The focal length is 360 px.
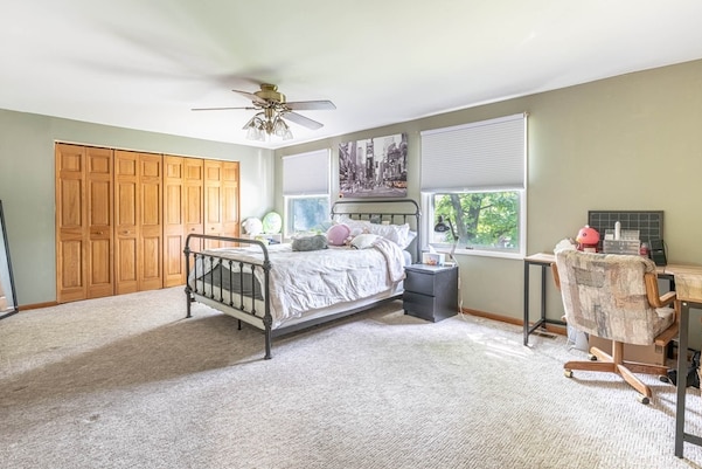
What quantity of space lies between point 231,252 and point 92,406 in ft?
5.91

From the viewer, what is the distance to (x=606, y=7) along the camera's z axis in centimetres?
214

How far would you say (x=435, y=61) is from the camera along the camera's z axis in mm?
2948

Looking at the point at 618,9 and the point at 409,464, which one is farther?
the point at 618,9

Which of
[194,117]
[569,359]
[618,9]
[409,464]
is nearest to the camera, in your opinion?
[409,464]

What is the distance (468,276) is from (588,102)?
2167 mm

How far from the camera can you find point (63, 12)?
2233mm

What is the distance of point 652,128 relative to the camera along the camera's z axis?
3.06m

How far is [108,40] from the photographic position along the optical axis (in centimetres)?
258

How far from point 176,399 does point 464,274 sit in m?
3.26

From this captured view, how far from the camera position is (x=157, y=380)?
8.83 feet

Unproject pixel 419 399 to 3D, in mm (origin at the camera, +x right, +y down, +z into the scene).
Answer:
(461, 1095, 2410)

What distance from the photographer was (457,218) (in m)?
4.54

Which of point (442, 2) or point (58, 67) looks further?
point (58, 67)

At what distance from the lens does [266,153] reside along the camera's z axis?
277 inches

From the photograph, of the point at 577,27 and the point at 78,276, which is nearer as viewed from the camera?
the point at 577,27

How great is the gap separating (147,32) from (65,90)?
191cm

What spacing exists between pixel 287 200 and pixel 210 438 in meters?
5.28

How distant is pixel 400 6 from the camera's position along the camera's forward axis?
2159 mm

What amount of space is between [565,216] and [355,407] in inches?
109

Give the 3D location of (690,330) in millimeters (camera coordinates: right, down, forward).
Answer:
(2830, 796, 2980)

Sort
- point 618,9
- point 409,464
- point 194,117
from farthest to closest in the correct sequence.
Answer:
point 194,117 > point 618,9 > point 409,464

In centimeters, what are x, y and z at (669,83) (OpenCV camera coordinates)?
(267, -126, 297)
